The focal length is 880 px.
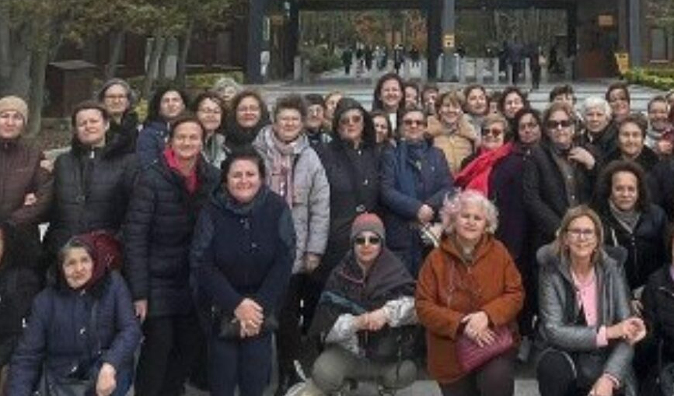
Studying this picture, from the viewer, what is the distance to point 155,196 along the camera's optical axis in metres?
4.98

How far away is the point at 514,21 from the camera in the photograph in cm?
5334

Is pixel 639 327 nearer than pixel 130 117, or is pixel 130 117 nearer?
pixel 639 327

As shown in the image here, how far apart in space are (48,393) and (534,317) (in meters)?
2.89

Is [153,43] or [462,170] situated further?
[153,43]

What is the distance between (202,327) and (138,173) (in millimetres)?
929

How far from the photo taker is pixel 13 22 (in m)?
17.7

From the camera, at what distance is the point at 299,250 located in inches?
215

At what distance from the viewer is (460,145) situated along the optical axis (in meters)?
6.45

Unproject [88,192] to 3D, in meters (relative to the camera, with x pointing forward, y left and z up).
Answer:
(5.21, 1.37, 0.04)

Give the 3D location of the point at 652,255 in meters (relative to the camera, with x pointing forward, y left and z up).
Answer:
(4.88, -1.81, -0.34)

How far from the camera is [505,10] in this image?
4249 cm

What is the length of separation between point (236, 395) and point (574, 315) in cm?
212

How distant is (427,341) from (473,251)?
61 centimetres

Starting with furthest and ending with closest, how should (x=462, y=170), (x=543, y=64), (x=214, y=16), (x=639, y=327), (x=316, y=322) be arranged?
(x=543, y=64)
(x=214, y=16)
(x=462, y=170)
(x=316, y=322)
(x=639, y=327)

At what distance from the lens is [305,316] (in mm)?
5946

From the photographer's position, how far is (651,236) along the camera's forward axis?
4.85 metres

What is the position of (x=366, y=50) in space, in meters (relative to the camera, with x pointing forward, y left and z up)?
(50.72, -1.75, 8.58)

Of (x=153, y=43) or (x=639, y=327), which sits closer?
(x=639, y=327)

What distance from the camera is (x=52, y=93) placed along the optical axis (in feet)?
69.3

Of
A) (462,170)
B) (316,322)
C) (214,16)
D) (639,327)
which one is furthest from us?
(214,16)

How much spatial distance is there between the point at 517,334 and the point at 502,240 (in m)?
0.84

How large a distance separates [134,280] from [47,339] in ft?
1.64
